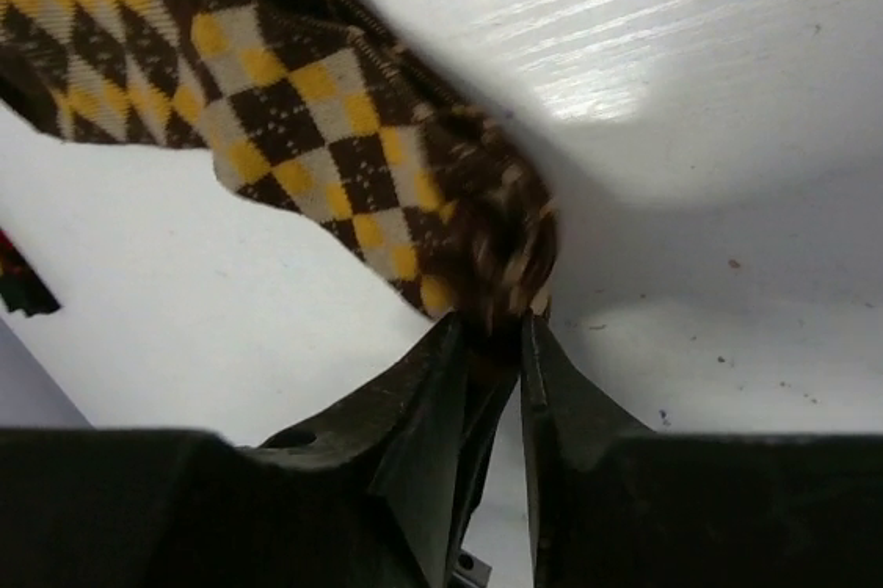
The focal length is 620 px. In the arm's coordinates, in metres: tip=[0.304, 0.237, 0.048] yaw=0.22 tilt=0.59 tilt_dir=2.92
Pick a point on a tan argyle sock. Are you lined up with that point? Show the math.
Tan argyle sock: pixel (151, 32)
Going straight down, the gripper lands at: (535, 281)
Offset right in the image ≈ -0.138 m
Offset up in the image ≈ 0.046 m
Image right, in the arm's axes = (cos(yaw), sin(yaw)) = (cos(0.22), sin(0.22)) = (0.976, 0.218)
Image up, in the arm's axes = (-sin(yaw), cos(yaw)) = (-0.218, 0.976)
Move = offset right × image right + offset up × image up = -0.138 × (0.976, 0.218) + 0.046 × (-0.218, 0.976) = (-0.145, 0.015) m
New position = tip + move = (0.304, 0.237) + (-0.145, 0.015) = (0.159, 0.252) m
Length of the move = √((-0.145)² + 0.015²) = 0.146 m
Lined up (within 0.02 m)? 0.146 ≥ 0.02, so no
